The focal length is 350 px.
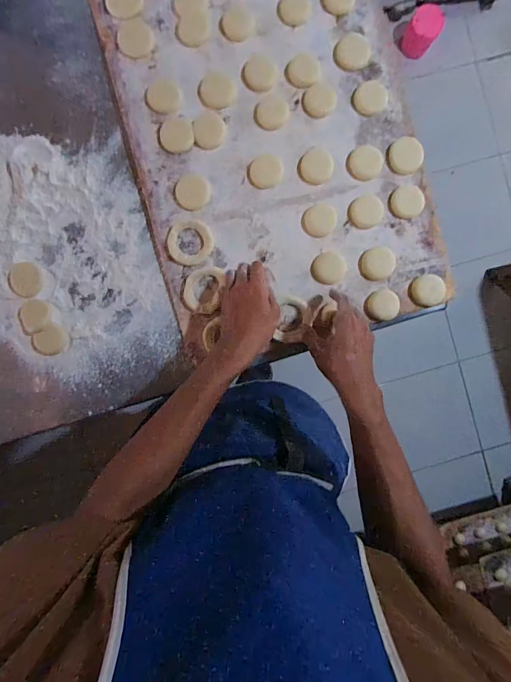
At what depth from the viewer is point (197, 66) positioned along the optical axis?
0.516 meters

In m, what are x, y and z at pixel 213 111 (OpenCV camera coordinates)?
(-0.063, -0.341, 0.517)

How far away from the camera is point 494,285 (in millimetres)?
1379

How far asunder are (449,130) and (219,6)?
4.844ft

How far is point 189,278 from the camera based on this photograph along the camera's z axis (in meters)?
0.518

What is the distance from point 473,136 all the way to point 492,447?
1.356 metres

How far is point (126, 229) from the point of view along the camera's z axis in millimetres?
525

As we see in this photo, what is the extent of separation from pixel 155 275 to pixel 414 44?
5.626 ft

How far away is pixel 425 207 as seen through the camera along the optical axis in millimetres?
523

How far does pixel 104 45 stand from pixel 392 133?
1.468ft

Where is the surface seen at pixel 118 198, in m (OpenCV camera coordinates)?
(-0.208, -0.217, 0.527)

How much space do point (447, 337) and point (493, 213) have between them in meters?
0.580

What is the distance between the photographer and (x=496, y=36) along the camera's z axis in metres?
1.537

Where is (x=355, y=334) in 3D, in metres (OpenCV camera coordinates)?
(0.124, -0.008, 0.430)

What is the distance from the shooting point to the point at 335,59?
52.4 centimetres

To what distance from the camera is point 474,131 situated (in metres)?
1.527

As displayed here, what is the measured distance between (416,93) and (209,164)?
5.206 feet

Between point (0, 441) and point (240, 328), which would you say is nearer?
point (240, 328)

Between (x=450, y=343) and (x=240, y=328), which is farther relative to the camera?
(x=450, y=343)

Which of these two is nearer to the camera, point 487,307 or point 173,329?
point 173,329

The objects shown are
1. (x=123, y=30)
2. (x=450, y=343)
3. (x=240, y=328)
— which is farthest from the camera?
(x=450, y=343)

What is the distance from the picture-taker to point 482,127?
1.508 metres

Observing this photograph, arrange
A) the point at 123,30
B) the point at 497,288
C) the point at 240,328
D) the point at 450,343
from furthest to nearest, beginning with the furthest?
the point at 450,343 > the point at 497,288 > the point at 123,30 > the point at 240,328
